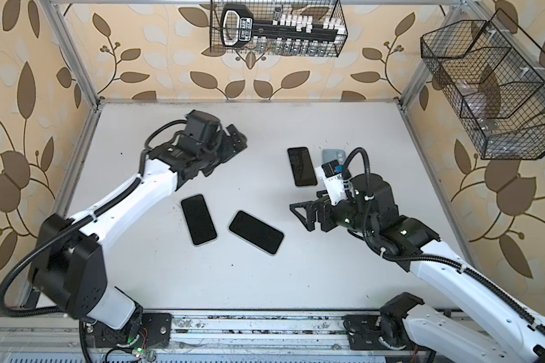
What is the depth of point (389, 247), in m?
0.56
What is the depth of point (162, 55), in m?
1.10
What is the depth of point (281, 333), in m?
0.76
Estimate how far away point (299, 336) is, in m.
0.76
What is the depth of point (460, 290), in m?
0.48
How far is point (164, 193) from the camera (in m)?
0.56
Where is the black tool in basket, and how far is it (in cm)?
(239, 29), 85.3 cm
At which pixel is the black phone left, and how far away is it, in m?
(201, 224), 0.917 m
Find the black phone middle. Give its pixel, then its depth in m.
(246, 225), 0.923 m
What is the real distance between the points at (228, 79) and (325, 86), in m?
0.36
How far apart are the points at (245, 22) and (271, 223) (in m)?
0.55
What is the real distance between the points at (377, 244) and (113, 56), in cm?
96.4
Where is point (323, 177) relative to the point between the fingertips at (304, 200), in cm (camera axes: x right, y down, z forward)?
2.2, -6.6, -8.5
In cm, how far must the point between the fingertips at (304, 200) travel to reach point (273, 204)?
14.4
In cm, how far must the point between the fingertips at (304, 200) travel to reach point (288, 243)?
16.4
